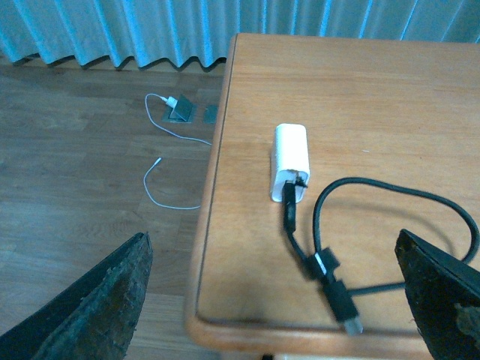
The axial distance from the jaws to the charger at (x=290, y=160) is 111 mm.
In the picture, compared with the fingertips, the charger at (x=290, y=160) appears higher.
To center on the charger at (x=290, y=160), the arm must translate right.
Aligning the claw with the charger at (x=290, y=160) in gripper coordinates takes 27 mm right and 21 mm down.
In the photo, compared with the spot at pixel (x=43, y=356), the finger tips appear higher.
